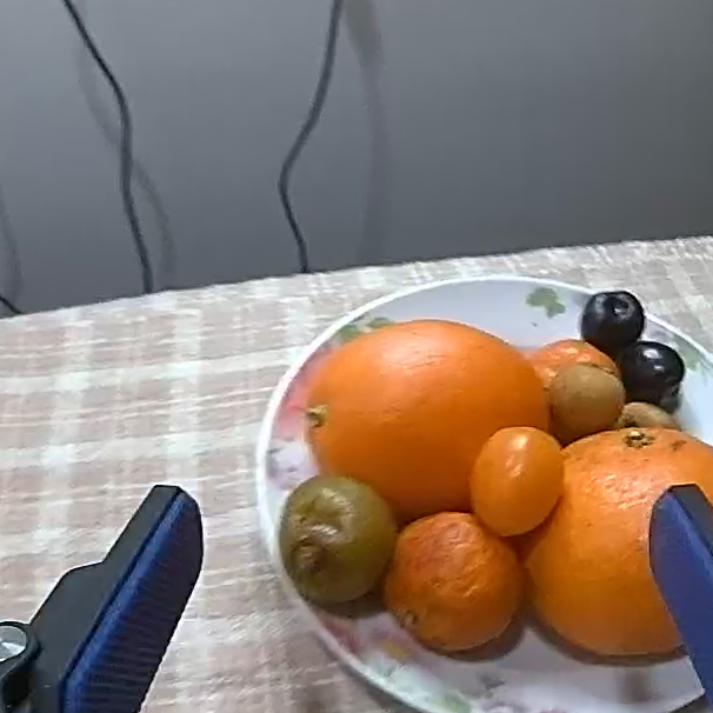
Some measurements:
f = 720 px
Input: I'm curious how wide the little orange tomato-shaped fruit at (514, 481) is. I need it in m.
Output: 0.024 m
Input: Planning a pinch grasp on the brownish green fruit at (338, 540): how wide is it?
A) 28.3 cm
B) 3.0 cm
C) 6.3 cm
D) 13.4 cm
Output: B)
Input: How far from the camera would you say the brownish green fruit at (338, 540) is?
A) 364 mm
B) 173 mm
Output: B)
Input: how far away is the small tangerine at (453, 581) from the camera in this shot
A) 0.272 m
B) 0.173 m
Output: B)
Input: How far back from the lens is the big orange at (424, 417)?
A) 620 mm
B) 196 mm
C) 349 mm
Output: B)
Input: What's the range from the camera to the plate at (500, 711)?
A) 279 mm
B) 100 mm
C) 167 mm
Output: C)
